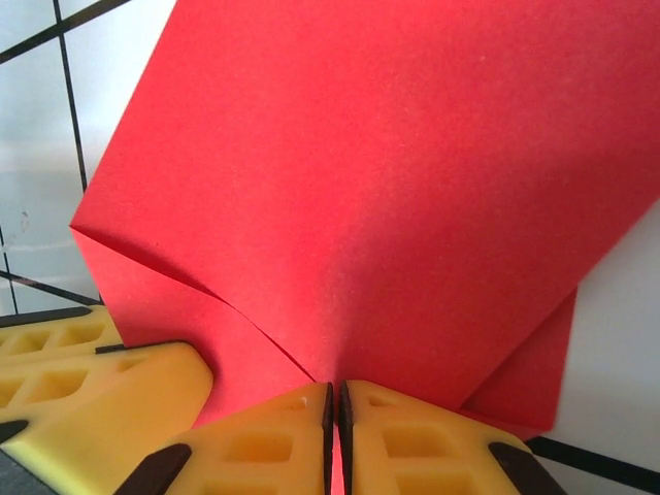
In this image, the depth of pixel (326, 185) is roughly 0.08 metres.
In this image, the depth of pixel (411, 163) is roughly 0.07 metres.
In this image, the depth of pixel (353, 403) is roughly 0.08 metres.
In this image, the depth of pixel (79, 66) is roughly 0.14 metres.
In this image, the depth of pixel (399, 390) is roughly 0.08 metres.
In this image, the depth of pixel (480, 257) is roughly 0.07 metres.
